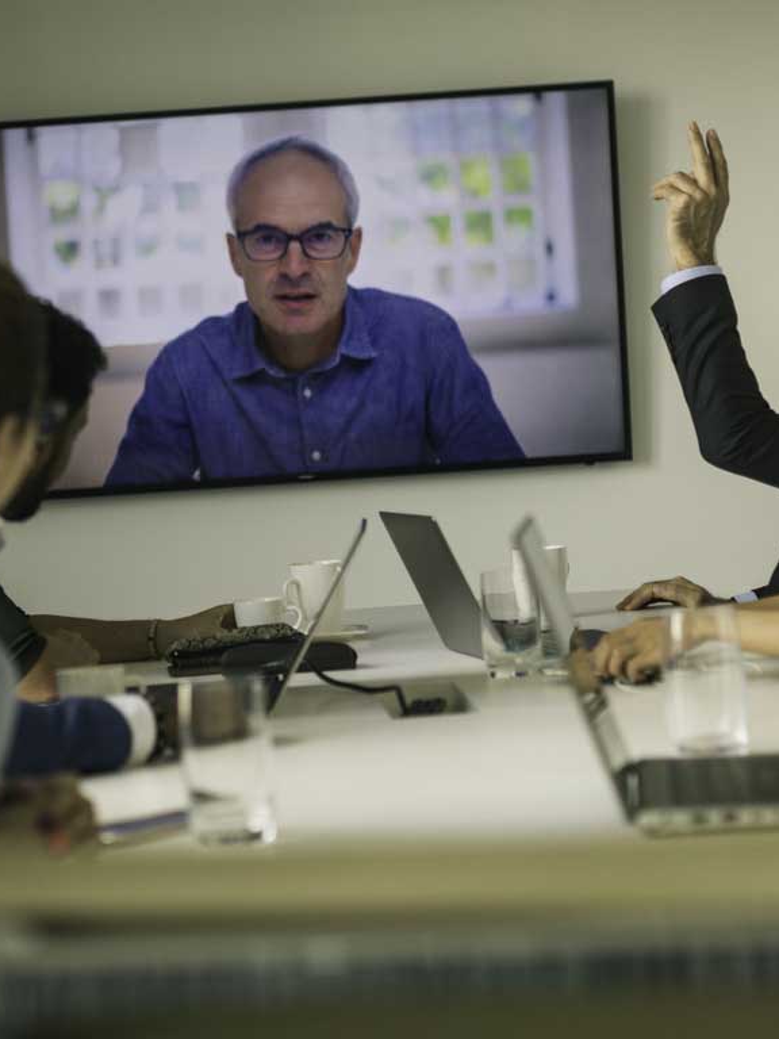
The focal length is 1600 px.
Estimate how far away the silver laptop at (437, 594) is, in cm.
234.2
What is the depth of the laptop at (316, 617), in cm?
233.4
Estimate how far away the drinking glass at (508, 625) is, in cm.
217.4
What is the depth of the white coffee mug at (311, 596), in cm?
281.4
